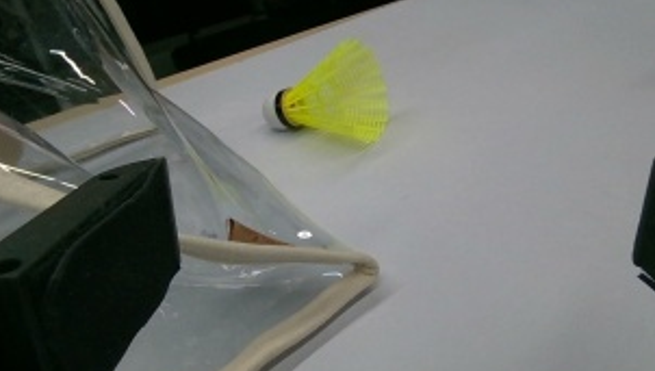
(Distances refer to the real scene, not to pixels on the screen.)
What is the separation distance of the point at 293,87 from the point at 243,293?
0.162 m

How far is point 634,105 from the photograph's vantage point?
28.6 centimetres

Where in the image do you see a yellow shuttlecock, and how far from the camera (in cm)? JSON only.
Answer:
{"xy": [335, 96], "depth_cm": 29.8}

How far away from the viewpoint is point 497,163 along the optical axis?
0.831 ft

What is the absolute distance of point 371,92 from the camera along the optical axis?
0.299 m

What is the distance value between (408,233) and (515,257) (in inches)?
1.90

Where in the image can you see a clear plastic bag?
(46, 131)

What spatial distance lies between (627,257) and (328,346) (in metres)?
0.126

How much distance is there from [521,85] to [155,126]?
0.892 feet

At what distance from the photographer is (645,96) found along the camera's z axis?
11.61 inches

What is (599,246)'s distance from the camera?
189 mm

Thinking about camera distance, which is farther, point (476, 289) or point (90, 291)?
point (476, 289)

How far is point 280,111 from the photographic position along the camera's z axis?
1.050 feet

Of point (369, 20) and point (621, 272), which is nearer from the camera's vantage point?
point (621, 272)

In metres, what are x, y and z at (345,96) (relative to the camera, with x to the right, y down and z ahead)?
(0.012, -0.056, 0.296)

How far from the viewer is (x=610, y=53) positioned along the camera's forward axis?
0.366 m

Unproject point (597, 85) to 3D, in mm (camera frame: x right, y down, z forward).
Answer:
(194, -72, 318)

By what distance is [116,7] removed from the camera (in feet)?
1.039

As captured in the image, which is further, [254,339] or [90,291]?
[254,339]
